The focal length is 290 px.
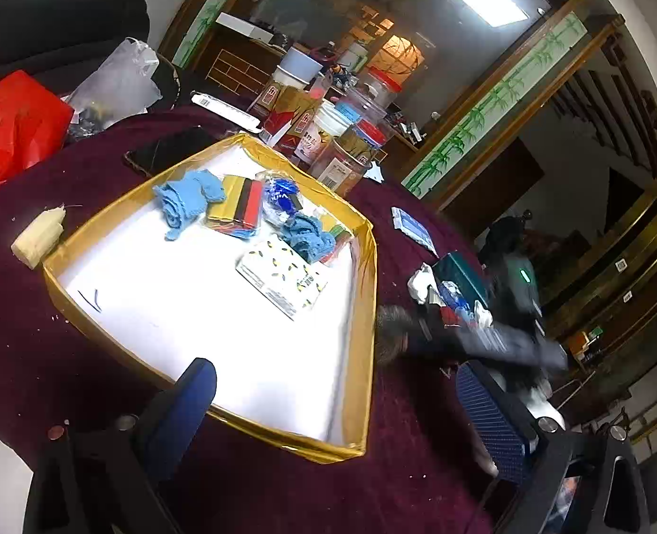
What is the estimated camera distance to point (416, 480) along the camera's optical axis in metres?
0.21

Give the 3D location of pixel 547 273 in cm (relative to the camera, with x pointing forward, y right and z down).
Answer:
(293.6, 277.2, 5.5)

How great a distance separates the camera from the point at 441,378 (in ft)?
1.13

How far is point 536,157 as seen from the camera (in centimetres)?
367.4

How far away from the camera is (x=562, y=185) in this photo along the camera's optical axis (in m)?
3.66

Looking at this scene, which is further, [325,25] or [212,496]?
[325,25]

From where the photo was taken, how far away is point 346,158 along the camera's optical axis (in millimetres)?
439

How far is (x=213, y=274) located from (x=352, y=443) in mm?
172

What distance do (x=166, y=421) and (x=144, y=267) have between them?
16.1 cm

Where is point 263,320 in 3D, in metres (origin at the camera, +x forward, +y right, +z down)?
(0.235, -0.054, 0.044)

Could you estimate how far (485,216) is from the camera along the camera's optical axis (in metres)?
4.51

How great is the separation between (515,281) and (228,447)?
0.875ft

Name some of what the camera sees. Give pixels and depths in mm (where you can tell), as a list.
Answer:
- gold-walled box (364, 310): 293 mm
- red bag (4, 129)
- spotted tissue pack (282, 279): 249 mm
- phone (165, 151): 286 mm
- pale block (40, 234)

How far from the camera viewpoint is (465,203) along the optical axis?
14.850 feet

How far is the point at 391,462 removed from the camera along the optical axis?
0.694ft

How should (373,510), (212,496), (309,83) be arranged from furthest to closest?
(309,83)
(373,510)
(212,496)

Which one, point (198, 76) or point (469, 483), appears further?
point (198, 76)

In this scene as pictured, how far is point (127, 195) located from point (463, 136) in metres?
1.58
